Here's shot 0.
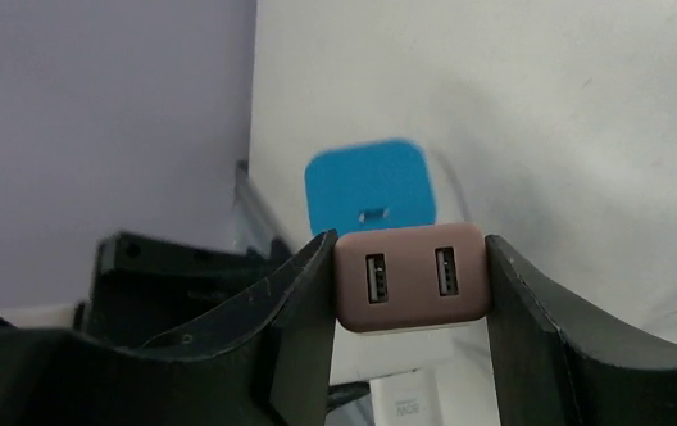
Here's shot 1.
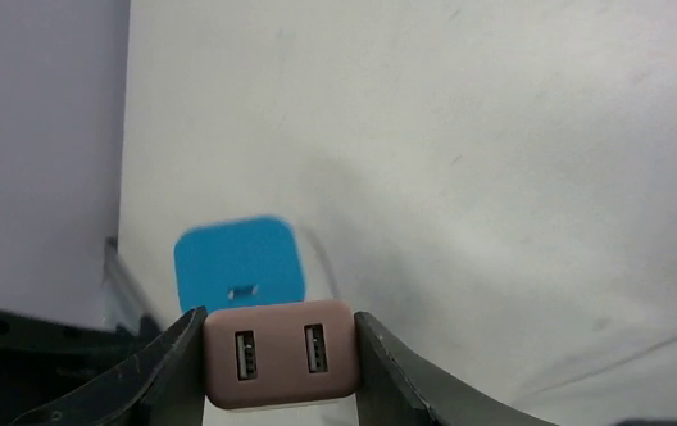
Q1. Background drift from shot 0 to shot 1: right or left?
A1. left

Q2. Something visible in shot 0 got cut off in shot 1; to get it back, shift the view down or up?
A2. down

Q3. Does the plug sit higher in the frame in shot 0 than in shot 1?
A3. yes

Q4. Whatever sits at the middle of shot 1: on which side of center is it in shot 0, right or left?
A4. right

